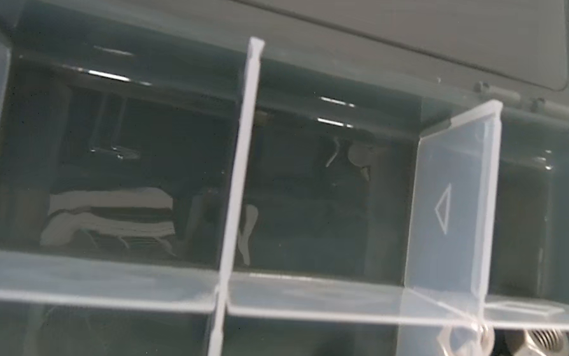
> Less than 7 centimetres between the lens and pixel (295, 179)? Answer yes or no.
No.
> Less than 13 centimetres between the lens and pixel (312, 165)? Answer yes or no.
No.
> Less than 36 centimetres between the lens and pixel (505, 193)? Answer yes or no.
Yes.
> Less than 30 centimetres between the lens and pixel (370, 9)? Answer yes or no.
Yes.
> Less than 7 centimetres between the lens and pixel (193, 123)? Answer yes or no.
No.
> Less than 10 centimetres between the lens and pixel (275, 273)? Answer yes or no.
No.
